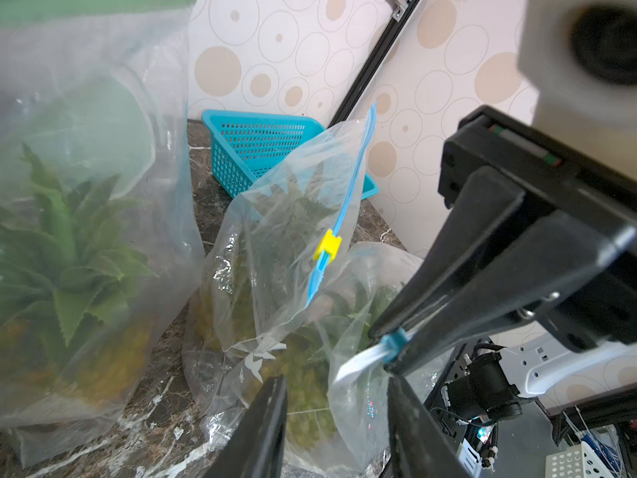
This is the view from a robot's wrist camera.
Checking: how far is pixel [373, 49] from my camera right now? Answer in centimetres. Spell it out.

seventy-nine centimetres

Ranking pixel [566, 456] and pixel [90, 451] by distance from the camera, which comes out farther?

pixel [566, 456]

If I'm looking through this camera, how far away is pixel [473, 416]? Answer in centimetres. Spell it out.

forty-six centimetres

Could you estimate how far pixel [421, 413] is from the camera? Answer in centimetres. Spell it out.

seven centimetres

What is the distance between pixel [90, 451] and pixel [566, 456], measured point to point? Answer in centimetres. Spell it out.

seventy-nine centimetres

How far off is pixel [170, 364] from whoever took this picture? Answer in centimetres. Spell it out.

thirty-two centimetres

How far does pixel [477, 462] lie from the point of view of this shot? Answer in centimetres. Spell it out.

forty-five centimetres

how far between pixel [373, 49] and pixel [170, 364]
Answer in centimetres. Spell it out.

eighty-eight centimetres

